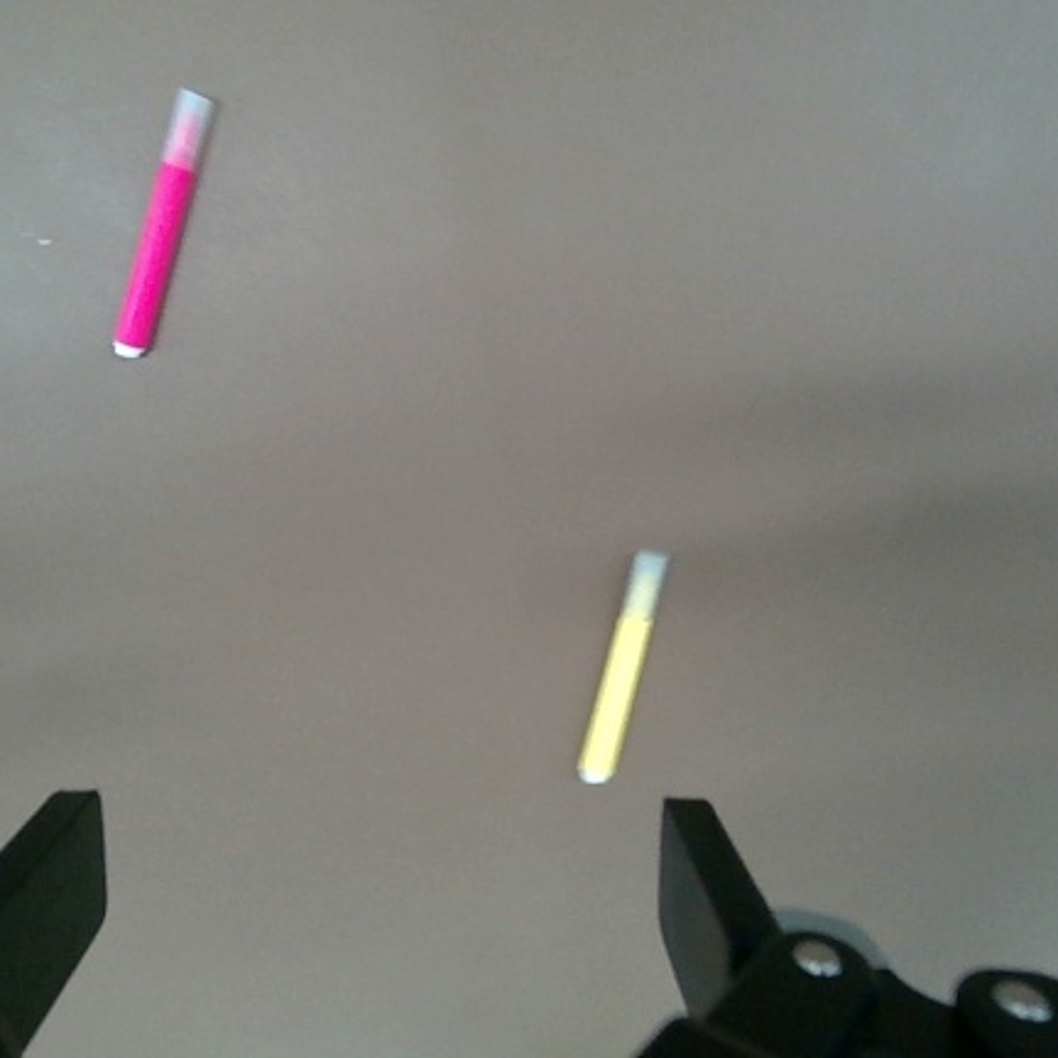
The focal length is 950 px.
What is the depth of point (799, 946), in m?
0.107
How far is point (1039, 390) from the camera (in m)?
0.474
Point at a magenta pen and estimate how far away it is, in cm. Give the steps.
Location: (189, 121)
Edge pixels: (129, 355), (197, 95)
Size in pixels = √((197 - 129)² + (355 - 95)²) = 269 px
Actual size ≈ 13.3 cm
Depth = focal length × actual size / size in pixels = 950 × 13.3 / 269 = 47.0 cm
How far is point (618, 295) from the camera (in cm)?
47.3
